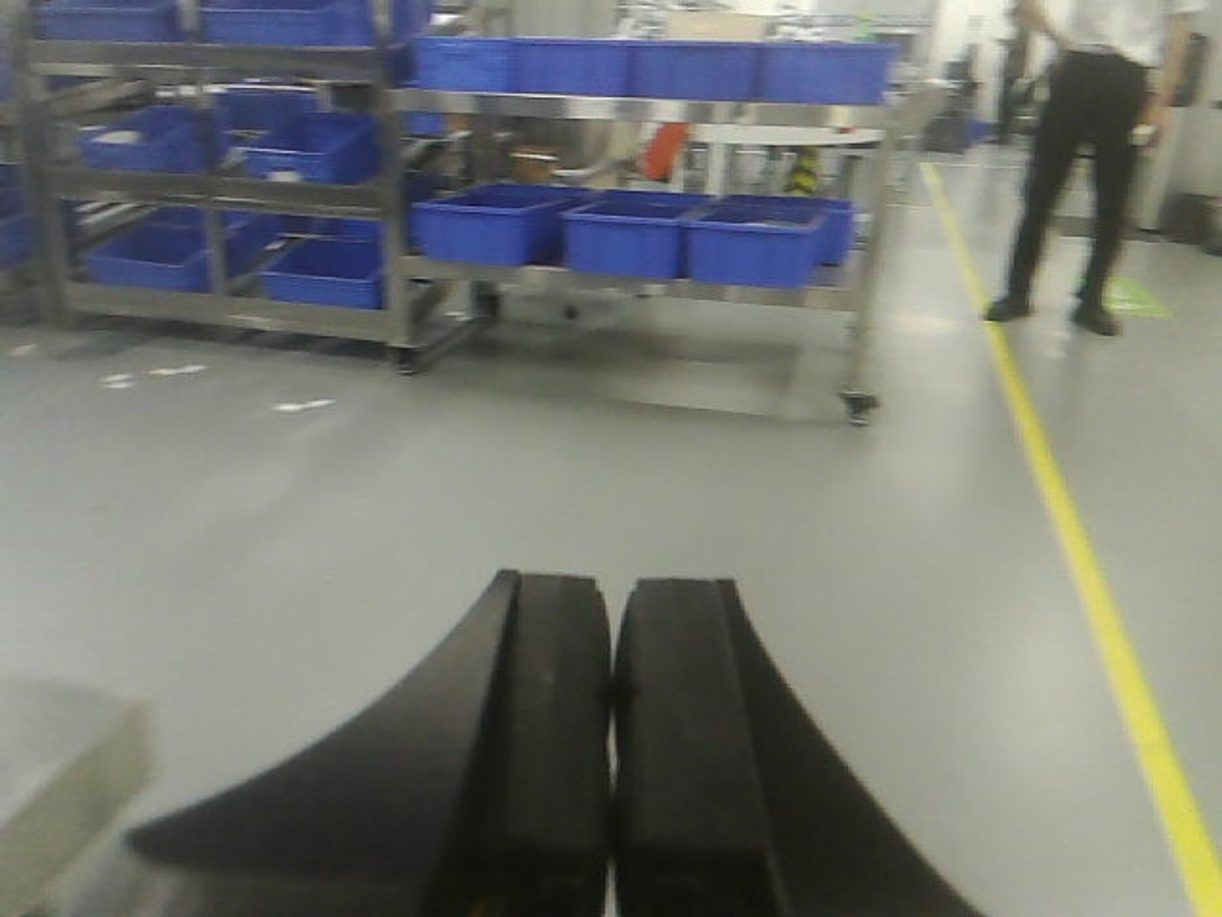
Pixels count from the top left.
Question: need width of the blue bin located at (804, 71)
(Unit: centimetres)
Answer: 15.4 cm.

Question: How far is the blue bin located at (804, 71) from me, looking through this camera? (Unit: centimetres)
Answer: 251.8 cm.

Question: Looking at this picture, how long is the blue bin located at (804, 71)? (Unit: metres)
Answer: 0.323 m.

